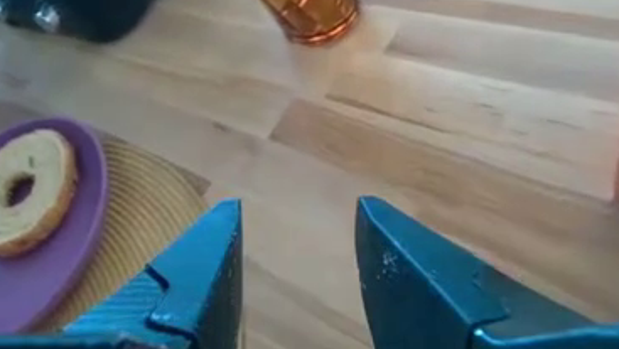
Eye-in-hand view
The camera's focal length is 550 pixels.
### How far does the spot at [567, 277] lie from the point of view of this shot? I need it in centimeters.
28.3

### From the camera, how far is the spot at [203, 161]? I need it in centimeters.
39.9

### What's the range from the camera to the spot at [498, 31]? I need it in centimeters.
37.0

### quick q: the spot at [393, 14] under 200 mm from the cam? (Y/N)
N

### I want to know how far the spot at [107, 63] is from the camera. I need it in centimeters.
50.1

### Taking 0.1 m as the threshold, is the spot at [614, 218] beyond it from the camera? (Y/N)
Y

